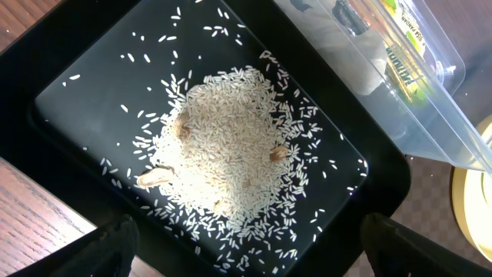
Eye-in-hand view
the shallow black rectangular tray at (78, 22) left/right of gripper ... left
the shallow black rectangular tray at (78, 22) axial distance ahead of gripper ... 10.2 cm
